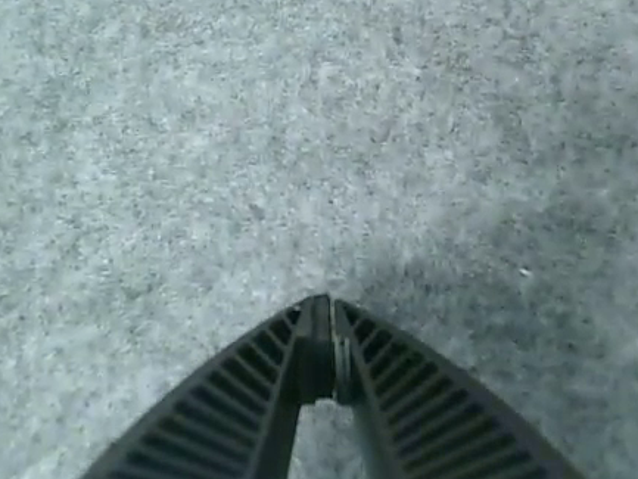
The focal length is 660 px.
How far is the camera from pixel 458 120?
0.575 ft

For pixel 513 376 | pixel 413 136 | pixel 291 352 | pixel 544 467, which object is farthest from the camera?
pixel 413 136

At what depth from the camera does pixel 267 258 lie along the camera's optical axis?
171 mm

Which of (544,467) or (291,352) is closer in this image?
(544,467)

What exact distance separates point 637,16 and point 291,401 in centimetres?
14.5

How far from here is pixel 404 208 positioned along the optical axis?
0.557 feet

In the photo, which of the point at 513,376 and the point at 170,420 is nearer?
the point at 170,420

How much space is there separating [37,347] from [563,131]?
0.472 ft

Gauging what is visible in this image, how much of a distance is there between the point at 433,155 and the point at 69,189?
9.7 centimetres

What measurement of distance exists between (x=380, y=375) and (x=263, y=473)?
2.6 cm

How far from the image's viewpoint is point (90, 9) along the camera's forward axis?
7.90 inches

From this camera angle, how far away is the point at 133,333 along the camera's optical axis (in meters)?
0.169

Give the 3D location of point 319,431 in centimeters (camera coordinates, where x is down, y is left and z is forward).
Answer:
(4.4, 0.0, 15.6)

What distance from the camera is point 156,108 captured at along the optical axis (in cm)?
18.7

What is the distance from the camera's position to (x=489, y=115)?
0.572 feet

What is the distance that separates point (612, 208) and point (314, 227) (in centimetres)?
7.6

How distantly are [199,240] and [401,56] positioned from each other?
7.5 cm

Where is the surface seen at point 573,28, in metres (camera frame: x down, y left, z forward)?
(-0.059, -0.071, 0.179)

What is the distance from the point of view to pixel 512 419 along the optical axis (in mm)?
92

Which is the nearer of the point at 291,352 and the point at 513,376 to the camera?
the point at 291,352

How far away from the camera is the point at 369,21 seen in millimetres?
188

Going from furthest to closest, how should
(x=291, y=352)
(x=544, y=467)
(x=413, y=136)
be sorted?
(x=413, y=136)
(x=291, y=352)
(x=544, y=467)

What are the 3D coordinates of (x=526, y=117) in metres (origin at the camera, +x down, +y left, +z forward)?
(-0.033, -0.056, 0.173)
